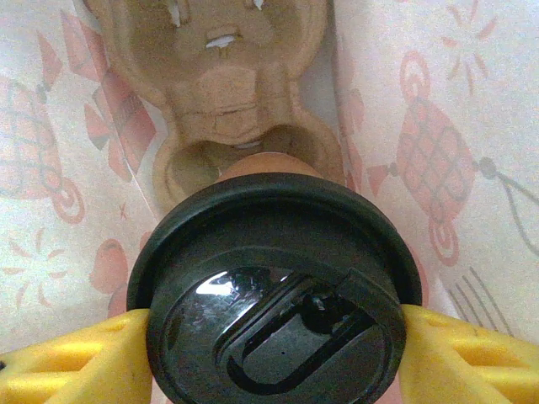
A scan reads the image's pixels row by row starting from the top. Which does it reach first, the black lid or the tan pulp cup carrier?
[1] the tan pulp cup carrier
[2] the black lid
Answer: 1
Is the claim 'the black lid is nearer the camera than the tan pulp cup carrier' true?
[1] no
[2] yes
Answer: 2
